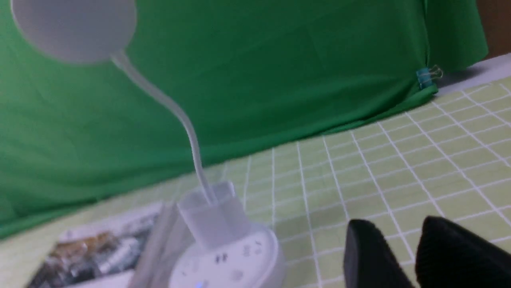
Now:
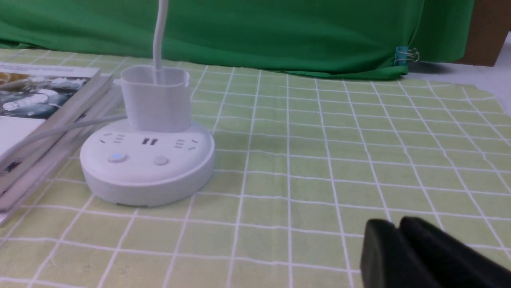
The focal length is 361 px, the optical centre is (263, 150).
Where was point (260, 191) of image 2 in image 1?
[334, 270]
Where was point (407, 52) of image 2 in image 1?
[428, 72]
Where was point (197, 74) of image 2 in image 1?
[243, 168]
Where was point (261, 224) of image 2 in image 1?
out of view
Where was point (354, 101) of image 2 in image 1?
[395, 139]
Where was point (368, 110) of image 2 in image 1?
[412, 144]
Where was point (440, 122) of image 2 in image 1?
[490, 129]
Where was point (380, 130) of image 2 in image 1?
[431, 161]
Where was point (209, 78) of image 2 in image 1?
[255, 169]
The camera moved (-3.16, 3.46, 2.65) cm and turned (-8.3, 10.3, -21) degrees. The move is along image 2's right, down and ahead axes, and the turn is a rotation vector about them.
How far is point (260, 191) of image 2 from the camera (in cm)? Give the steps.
In image 1: (334, 270)
Lens distortion: small
Without the rotation = (334, 270) rotated by (8.3, -10.3, 21) degrees = (232, 219)
Shift in x = 232 − 260 = -28 px
Pixels from centre = 232 − 263 = -31 px
Depth = (focal length × move right − pixels from centre × move ahead) ÷ shift = (361 × (-3.16) − (-31) × 2.65) ÷ (-28) = (-1140.76 − (-82.15)) ÷ (-28) = -1058.61 ÷ (-28) = 37.8 cm
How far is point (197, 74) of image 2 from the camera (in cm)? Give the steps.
In image 1: (243, 168)
Lens distortion: small
Without the rotation = (243, 168) rotated by (8.3, -10.3, 21) degrees = (182, 96)
Shift in y = 96 − 74 = 22 px
Pixels from centre = 96 − 150 = -54 px
Depth = (focal length × move down − pixels from centre × move ahead) ÷ shift = (361 × 3.46 − (-54) × 2.65) ÷ 22 = (1249.06 − (-143.1)) ÷ 22 = 1392.16 ÷ 22 = 63.3 cm
